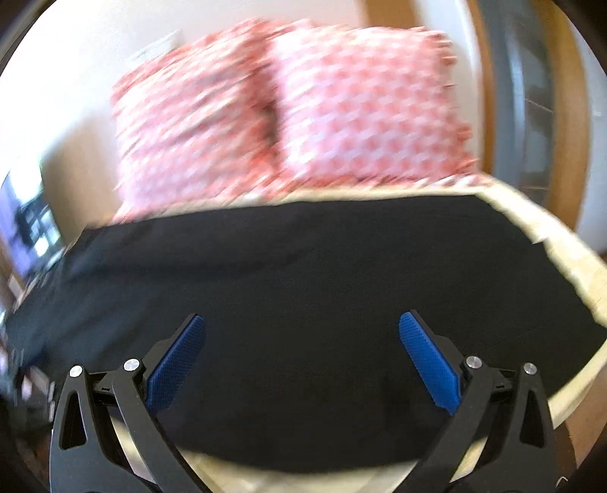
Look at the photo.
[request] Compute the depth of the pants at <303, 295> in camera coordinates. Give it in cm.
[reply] 17.9 centimeters.
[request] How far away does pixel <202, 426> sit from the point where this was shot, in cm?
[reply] 10.1 centimeters.
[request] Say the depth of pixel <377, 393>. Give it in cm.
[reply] 11.2 centimeters.
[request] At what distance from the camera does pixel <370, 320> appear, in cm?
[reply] 15.4 centimeters.
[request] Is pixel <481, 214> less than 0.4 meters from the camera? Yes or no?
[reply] Yes.
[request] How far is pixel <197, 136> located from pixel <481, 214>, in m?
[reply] 0.520 meters.
